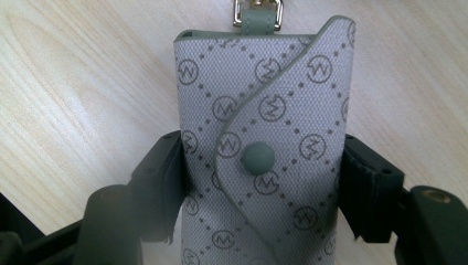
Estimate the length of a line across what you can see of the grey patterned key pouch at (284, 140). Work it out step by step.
Actual size ~ 4.9 cm
Edges: (183, 140), (343, 140)
Apparent size = 343 - 183 = 160 px
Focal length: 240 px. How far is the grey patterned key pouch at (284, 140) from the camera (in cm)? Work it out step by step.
Depth = focal length * actual size / apparent size = 240 * 4.9 / 160 = 7.3 cm
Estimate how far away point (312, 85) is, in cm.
6.6
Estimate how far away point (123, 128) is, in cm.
11.2
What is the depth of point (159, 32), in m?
0.102
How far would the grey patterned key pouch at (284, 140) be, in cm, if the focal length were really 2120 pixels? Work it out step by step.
Depth = focal length * actual size / apparent size = 2120 * 4.9 / 160 = 64.9 cm
